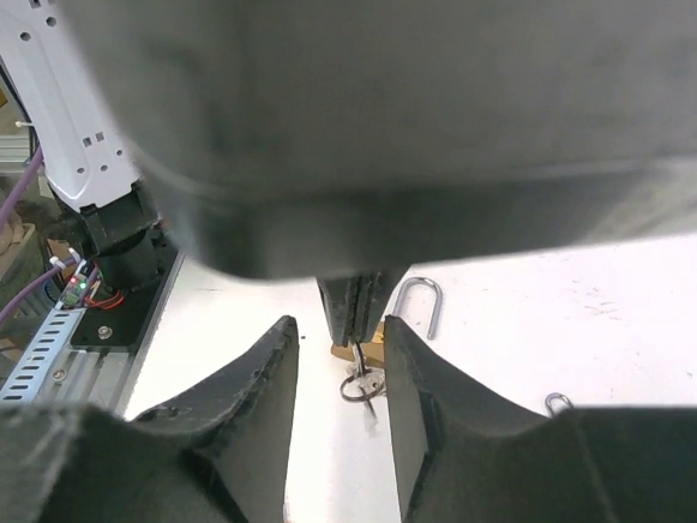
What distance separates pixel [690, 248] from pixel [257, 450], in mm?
Approximately 643 millimeters.
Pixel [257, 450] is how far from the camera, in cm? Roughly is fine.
Approximately 8 centimeters.
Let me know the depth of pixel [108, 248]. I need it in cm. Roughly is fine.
Approximately 46 centimeters.
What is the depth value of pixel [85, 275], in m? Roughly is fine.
Approximately 0.54 meters.
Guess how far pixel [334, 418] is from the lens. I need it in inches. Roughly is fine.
Approximately 16 inches.
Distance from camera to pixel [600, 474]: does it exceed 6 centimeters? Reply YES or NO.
NO.
